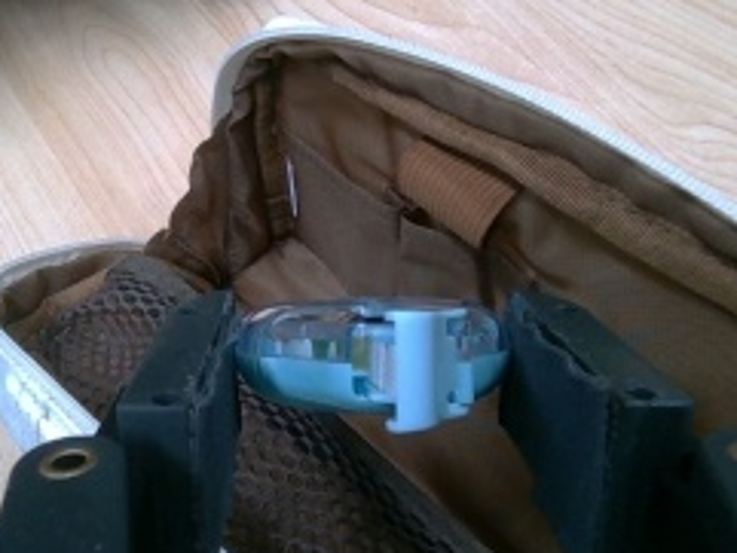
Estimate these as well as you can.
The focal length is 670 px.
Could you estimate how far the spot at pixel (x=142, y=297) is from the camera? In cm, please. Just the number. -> 16.8
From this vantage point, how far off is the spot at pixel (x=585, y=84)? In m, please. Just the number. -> 0.267
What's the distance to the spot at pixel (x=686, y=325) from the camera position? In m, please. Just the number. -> 0.127
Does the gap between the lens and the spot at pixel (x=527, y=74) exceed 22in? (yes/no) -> No
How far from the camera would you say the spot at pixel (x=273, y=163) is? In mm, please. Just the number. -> 201
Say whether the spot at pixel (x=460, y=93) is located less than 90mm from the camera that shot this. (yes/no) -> No
